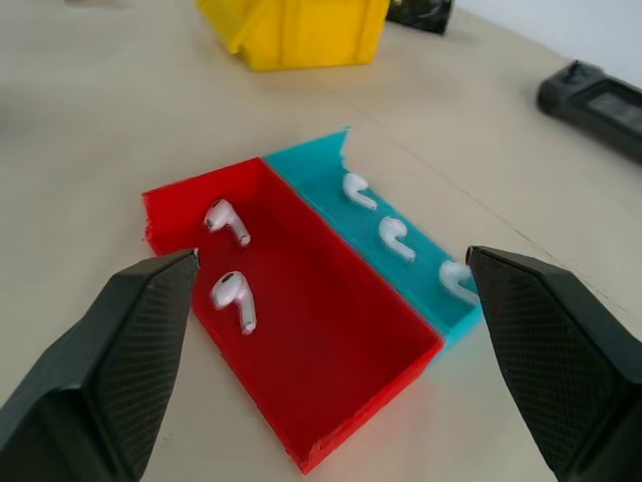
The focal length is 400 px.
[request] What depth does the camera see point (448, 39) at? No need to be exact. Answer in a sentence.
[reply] The range from the camera to point (448, 39) is 22 in.
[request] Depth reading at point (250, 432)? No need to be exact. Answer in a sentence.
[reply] Seen from the camera, point (250, 432) lies at a depth of 7 in.
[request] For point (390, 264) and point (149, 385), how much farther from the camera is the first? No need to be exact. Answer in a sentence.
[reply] The range offset of point (390, 264) beyond point (149, 385) is 7 in.
